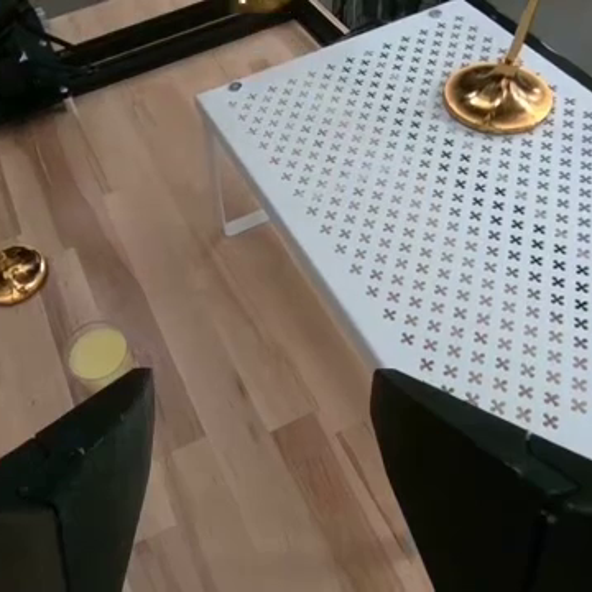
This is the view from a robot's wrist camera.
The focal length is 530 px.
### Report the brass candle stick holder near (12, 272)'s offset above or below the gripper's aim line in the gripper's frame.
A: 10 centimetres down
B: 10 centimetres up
A

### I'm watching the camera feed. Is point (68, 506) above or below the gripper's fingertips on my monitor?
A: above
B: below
B

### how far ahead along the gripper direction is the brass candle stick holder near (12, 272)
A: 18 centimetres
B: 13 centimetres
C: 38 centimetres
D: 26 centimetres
C

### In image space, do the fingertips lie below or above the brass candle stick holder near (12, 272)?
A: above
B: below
B

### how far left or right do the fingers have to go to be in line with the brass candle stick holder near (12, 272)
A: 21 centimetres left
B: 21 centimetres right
A

